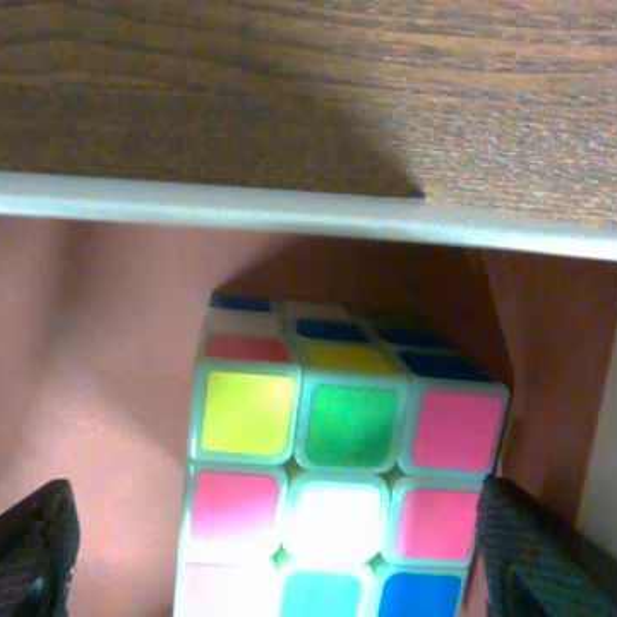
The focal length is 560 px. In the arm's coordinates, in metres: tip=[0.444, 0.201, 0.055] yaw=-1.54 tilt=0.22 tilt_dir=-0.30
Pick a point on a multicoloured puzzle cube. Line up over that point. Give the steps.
Multicoloured puzzle cube: pixel (347, 422)
Spot straight below the gripper: (261, 498)
Gap right in the picture ≈ 0.014 m
Gap up in the picture ≈ 0.014 m
Picture right, in the arm's axes = (cos(yaw), sin(yaw)) = (cos(-1.54), sin(-1.54)) = (0.031, -1.000)
Picture up, in the arm's axes = (-sin(yaw), cos(yaw)) = (1.000, 0.031)
Move = gap right × picture right + gap up × picture up = 0.014 × (0.031, -1.000) + 0.014 × (1.000, 0.031) = (0.014, -0.014) m
Target = tip + move = (0.444, 0.201) + (0.014, -0.014) = (0.458, 0.187) m
Distance to move = √(0.014² + (-0.014)²) = 0.01980 m
Lined up already (within 0.02 m)? 0.01980 < 0.02, so yes
